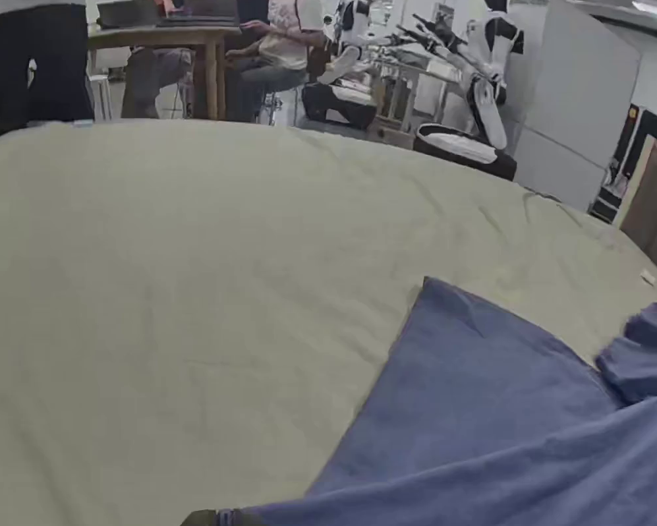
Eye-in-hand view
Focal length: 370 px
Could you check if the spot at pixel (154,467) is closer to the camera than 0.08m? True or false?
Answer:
false
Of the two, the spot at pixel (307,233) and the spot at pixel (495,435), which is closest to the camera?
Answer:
the spot at pixel (495,435)
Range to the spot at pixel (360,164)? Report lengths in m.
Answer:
0.748m
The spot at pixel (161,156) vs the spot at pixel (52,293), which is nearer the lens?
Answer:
the spot at pixel (52,293)
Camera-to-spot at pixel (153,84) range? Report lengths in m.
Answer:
1.914m
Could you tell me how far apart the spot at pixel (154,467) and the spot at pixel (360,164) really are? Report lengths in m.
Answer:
0.675m
